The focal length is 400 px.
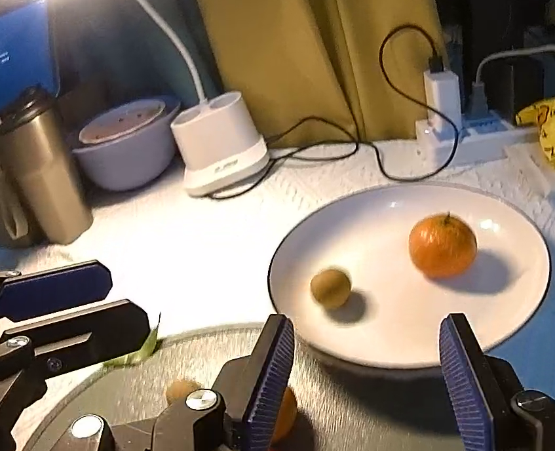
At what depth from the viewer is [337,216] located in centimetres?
30.7

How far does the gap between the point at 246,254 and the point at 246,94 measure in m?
0.22

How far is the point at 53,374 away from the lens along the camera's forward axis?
0.361 ft

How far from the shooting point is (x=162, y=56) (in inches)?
17.12

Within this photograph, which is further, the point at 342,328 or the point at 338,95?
the point at 338,95

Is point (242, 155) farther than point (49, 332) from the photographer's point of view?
Yes

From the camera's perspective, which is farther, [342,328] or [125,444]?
[342,328]

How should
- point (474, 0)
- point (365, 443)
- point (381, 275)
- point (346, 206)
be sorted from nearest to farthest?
point (365, 443) → point (381, 275) → point (346, 206) → point (474, 0)

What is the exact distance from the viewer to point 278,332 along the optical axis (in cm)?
11.0

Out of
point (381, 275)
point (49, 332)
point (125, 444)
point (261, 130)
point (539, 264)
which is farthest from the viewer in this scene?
point (261, 130)

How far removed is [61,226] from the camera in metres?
0.41

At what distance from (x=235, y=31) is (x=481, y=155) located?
297 mm

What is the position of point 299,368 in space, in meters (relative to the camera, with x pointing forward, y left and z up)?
(0.226, -0.010, -0.083)

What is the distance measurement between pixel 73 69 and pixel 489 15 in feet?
1.88

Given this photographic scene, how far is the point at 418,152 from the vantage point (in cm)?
40.4

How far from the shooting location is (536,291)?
0.19 metres

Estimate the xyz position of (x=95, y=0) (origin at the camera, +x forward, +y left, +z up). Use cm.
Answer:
(46.8, 27.6, 30.6)

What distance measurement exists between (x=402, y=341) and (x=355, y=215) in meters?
0.12

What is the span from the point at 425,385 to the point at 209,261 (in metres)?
0.21

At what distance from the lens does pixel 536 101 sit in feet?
1.06

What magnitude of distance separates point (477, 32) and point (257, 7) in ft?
0.82

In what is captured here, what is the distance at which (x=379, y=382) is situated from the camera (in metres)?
0.20

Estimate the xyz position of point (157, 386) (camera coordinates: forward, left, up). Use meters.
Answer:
(0.240, 0.082, -0.102)
